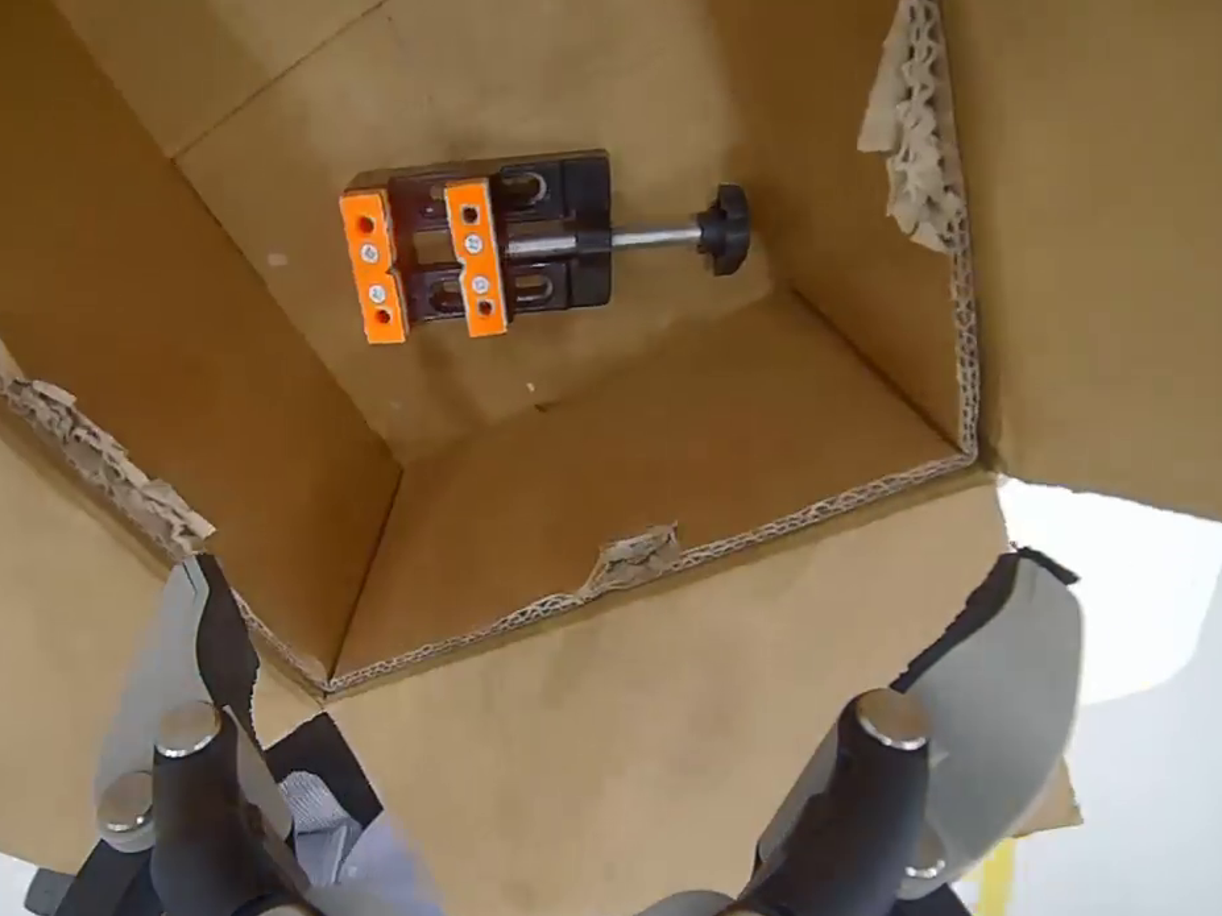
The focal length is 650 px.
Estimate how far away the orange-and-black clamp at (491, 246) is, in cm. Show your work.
Actual size ≈ 15.7 cm
Edge pixels: (350, 260), (751, 223)
Size in pixels = √((751 - 350)² + (260 - 223)²) = 403 px
Depth = focal length · actual size / size in pixels = 650 · 15.7 / 403 = 25.3 cm
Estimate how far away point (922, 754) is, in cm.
7.4
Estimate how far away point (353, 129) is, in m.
0.264
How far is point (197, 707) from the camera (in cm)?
8.6
